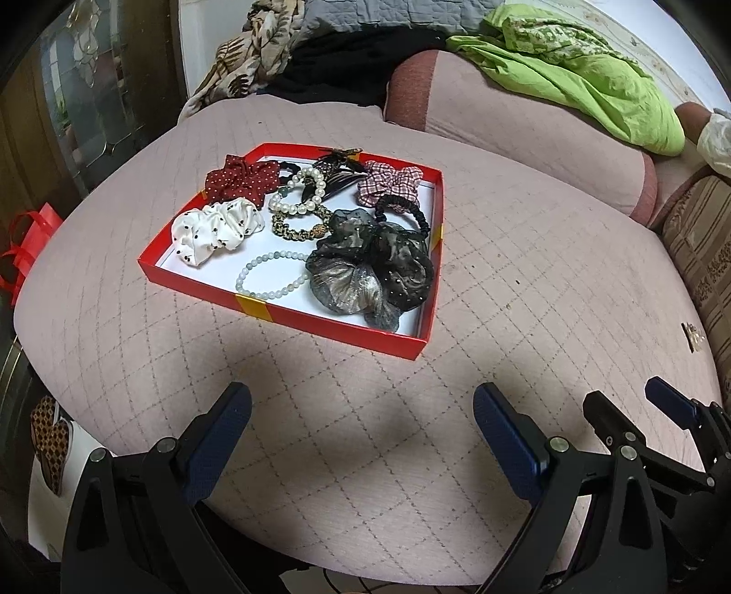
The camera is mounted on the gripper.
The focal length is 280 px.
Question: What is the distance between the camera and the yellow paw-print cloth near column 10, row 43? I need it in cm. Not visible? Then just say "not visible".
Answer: not visible

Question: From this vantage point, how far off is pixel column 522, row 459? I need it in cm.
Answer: Estimated at 6.5 centimeters.

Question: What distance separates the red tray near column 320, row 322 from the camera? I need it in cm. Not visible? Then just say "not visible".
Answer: Close to 19.3 centimeters.

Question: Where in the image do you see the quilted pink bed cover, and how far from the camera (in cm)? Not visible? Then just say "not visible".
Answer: column 525, row 283, 27.0 centimeters

